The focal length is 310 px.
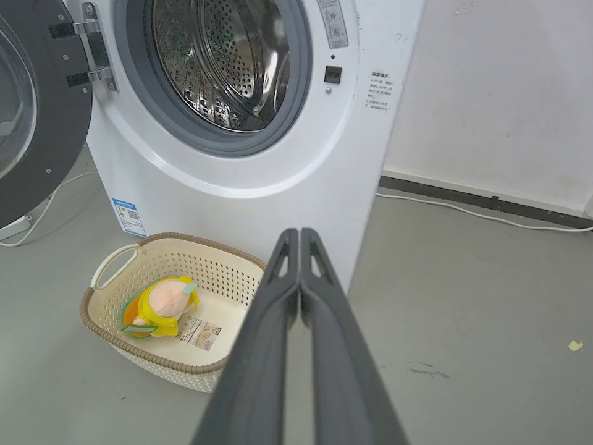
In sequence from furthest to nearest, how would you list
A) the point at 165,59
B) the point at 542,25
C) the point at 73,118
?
the point at 542,25, the point at 165,59, the point at 73,118

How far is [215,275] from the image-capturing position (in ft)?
2.146

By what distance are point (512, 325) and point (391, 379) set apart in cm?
32.8

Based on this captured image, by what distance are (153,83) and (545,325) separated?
975 millimetres

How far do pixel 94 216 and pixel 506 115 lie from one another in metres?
1.224

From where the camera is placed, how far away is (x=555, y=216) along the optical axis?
94.9 cm

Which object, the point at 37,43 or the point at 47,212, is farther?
the point at 47,212

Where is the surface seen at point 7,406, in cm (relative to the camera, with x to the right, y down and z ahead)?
(-50.4, 32.3, 49.7)

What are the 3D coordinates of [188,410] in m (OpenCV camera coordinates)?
(-0.186, 0.323, 0.518)

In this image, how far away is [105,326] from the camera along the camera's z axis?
0.527 metres

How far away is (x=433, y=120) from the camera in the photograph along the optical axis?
0.905 metres

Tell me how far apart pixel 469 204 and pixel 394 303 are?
0.528 m

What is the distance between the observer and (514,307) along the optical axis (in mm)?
721

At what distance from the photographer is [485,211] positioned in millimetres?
1002

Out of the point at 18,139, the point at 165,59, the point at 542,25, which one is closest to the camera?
the point at 18,139

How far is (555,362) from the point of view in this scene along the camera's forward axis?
0.616 meters

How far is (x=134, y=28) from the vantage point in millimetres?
486

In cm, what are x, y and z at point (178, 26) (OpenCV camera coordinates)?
(-23.6, -39.4, 59.3)

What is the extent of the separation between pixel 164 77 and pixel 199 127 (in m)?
0.114

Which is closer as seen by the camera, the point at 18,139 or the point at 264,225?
the point at 18,139

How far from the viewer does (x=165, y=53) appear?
0.575 metres

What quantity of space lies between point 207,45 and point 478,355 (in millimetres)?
928

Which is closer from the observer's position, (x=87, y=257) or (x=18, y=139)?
(x=18, y=139)
